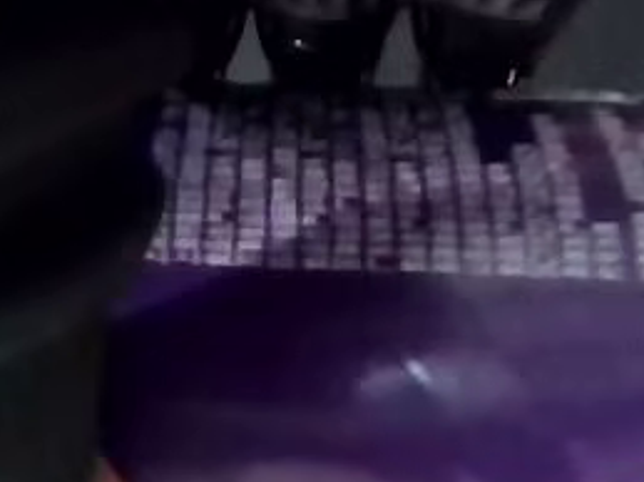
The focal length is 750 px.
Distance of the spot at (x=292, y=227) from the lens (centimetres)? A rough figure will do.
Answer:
8 centimetres
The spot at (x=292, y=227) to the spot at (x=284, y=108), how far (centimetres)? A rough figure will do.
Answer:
2 centimetres
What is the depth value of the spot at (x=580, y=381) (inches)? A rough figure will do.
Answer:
3 inches
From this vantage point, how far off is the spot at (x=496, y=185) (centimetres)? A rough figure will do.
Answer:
8 centimetres
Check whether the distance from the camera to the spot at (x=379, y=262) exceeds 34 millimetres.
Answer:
yep
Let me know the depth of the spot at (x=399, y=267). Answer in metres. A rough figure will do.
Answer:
0.08 metres
